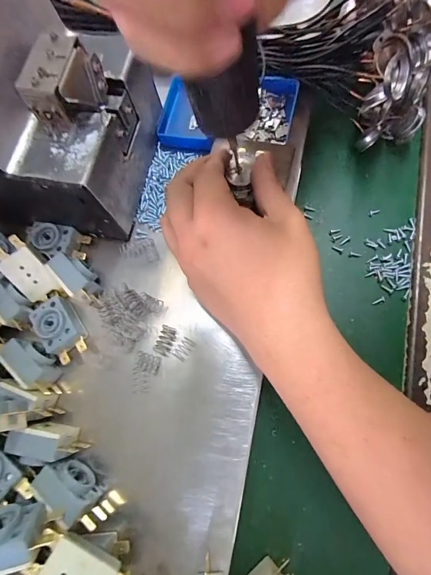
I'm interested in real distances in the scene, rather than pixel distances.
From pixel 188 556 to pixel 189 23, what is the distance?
0.888 feet

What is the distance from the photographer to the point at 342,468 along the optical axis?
17.7 cm

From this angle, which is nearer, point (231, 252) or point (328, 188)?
point (231, 252)

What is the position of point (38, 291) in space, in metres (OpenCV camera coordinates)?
(-0.139, 0.003, 0.249)

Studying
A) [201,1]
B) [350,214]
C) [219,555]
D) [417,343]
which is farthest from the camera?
[350,214]

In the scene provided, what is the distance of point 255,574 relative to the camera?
0.205 m

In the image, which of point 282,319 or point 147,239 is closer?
point 282,319

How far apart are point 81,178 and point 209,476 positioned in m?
0.207

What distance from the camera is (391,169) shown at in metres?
0.281

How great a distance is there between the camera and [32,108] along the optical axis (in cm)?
19.5

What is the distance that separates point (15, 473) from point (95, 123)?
229mm

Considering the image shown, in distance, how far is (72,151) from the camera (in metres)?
0.200

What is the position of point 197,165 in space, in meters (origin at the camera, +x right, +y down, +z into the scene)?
(-0.012, -0.084, 0.218)

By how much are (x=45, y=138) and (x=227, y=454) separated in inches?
9.38

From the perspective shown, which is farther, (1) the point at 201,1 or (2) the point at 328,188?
(2) the point at 328,188

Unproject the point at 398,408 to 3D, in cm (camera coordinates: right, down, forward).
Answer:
(9.6, 6.3, 16.6)

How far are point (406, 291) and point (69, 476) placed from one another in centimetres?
27.6

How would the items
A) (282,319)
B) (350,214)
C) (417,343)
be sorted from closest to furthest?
(282,319) → (417,343) → (350,214)

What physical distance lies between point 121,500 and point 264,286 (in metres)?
0.181

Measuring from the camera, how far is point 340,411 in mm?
167

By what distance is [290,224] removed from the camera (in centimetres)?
19.2

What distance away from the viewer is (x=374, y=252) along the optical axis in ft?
0.861

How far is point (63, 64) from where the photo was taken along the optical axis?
0.623 feet
